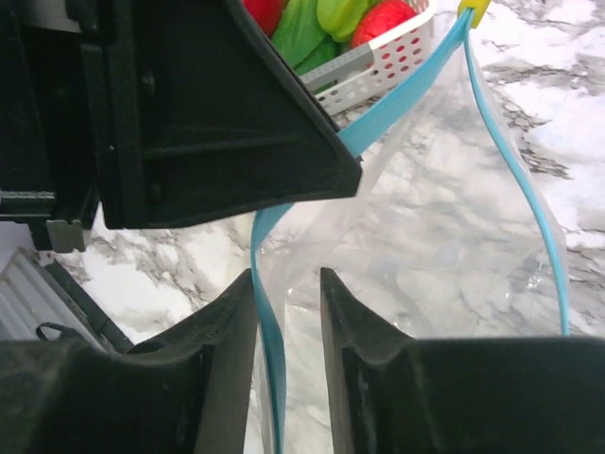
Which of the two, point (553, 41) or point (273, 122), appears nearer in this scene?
point (273, 122)

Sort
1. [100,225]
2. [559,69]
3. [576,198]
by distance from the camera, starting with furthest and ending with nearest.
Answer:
[100,225] > [559,69] > [576,198]

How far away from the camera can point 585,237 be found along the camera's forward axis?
0.970 ft

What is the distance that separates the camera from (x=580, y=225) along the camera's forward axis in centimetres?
29.9

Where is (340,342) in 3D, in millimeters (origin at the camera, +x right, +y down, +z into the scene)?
(8, 24, 78)

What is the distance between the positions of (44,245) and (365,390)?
0.251ft

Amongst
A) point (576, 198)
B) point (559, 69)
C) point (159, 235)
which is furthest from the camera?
point (159, 235)

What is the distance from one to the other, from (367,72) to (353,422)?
357mm

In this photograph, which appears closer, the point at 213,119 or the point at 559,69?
the point at 213,119

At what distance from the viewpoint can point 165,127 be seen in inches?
4.03

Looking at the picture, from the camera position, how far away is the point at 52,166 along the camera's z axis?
8.1cm

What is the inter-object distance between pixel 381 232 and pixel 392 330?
0.283 metres

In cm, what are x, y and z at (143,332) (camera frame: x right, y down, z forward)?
(-19.4, 12.4, 44.2)

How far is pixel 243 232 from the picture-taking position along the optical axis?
426mm

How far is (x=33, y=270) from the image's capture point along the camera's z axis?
556mm

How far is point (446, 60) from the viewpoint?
0.134 meters

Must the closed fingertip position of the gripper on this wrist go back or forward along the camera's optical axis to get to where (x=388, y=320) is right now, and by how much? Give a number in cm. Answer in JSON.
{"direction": "forward", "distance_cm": 18.8}

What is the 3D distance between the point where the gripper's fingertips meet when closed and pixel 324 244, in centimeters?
23.5

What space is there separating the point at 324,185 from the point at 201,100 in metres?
0.051

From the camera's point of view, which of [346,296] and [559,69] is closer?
[346,296]

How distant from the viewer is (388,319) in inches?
13.29

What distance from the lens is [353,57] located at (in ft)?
1.087

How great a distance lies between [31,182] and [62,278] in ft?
1.771

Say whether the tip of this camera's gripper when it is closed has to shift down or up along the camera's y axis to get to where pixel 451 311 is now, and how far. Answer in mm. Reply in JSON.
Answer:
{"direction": "down", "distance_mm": 52}

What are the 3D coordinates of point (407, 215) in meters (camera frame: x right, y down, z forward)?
(0.099, -0.013, 0.357)

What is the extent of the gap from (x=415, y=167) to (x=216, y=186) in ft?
0.949

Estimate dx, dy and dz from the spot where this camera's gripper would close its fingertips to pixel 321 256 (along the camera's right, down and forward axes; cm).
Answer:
(2.3, 0.9, 23.1)
